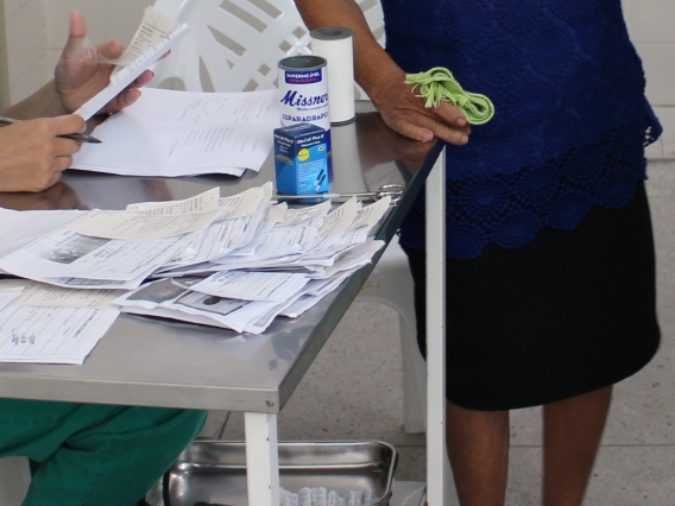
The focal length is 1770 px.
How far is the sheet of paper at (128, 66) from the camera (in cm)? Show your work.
Edge pixels: (160, 12), (85, 120)
Actual span ≈ 17.2 cm
Span in the image = √((160 - 85)² + (120 - 12)²) = 131 px
Depth = focal length · actual span / span in the image = 1770 · 17.2 / 131 = 232.4 cm
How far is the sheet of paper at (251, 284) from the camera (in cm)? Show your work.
Edge pixels: (198, 283), (304, 287)
Actual span ≈ 10.5 cm
Span in the image = √((304 - 198)² + (287 - 283)²) = 106 px
Depth = focal length · actual span / span in the image = 1770 · 10.5 / 106 = 175.3 cm
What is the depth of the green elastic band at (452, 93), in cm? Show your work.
Edge pixels: (417, 72), (487, 122)
Actual span ≈ 11.1 cm
Span in the image = √((487 - 417)² + (122 - 72)²) = 86 px
Depth = focal length · actual span / span in the image = 1770 · 11.1 / 86 = 228.5 cm
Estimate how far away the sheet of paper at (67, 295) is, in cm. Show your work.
Edge pixels: (19, 294), (121, 298)
Actual span ≈ 10.1 cm
Span in the image = √((121 - 19)² + (298 - 294)²) = 102 px
Depth = focal length · actual span / span in the image = 1770 · 10.1 / 102 = 175.3 cm
